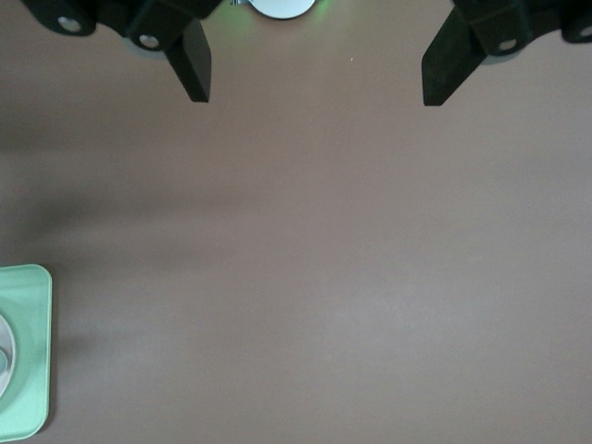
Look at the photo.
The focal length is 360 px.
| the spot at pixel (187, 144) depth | 65.4 centimetres |
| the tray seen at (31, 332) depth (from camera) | 57.7 centimetres |
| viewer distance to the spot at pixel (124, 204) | 62.8 centimetres |
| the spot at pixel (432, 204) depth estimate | 65.2 centimetres |
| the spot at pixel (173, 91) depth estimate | 67.4 centimetres |
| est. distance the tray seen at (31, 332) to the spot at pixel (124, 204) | 25.1 centimetres |
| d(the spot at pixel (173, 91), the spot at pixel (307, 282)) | 43.5 centimetres |
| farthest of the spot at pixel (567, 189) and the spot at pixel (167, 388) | the spot at pixel (567, 189) |
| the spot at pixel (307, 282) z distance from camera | 61.5 centimetres |
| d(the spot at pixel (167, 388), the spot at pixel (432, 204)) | 54.7 centimetres |
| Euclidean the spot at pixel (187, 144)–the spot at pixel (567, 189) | 71.0 centimetres |
